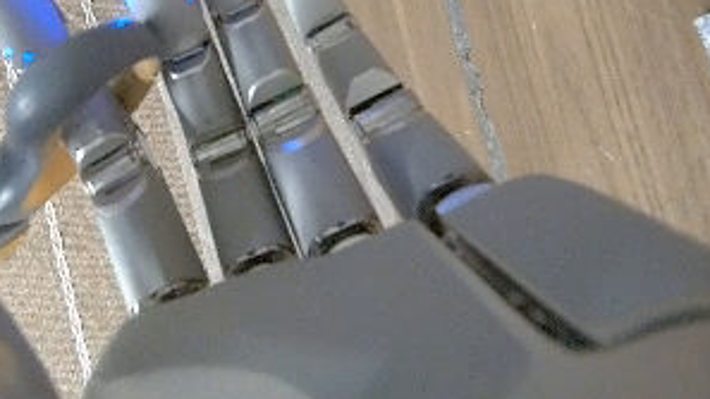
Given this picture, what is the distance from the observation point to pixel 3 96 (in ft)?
1.710

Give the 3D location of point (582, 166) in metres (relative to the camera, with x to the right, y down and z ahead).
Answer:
(0.102, -0.017, 0.304)

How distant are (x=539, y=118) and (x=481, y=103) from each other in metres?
0.058

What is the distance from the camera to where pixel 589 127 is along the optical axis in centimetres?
28.9

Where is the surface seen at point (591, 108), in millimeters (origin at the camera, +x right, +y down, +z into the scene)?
(100, -40, 283)

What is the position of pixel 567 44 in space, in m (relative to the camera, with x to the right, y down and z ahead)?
(0.092, -0.068, 0.282)

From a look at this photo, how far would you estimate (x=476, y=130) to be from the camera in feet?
1.292

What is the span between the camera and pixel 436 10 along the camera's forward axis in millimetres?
395

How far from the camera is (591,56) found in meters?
0.271

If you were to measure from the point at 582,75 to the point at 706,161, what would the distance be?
63 mm

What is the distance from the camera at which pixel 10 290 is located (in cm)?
54.2

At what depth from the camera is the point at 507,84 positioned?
1.123 feet

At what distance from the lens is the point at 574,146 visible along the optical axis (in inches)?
11.94

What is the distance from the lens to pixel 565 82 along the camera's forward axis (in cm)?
29.3
